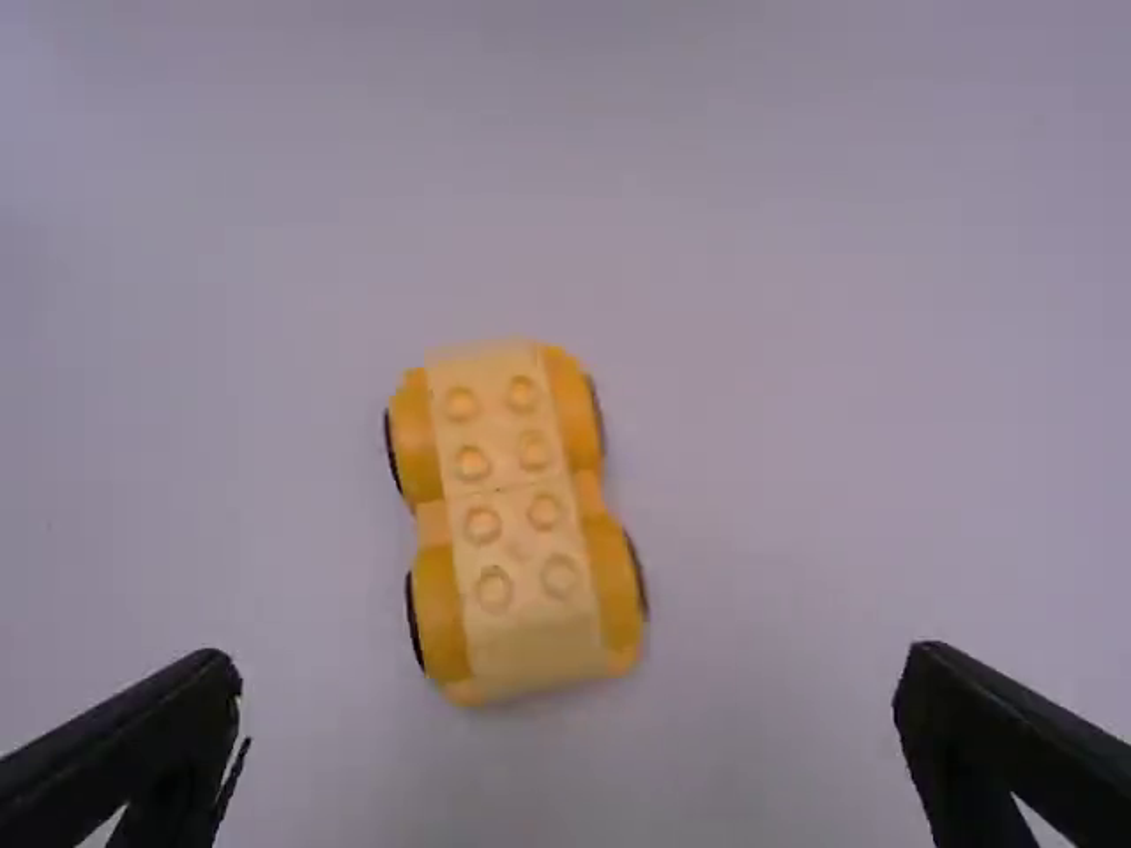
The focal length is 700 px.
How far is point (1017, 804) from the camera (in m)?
0.08
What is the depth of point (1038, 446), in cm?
22.3
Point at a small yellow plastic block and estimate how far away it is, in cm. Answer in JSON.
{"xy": [527, 592], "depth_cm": 16.3}
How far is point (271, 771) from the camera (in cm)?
18.0
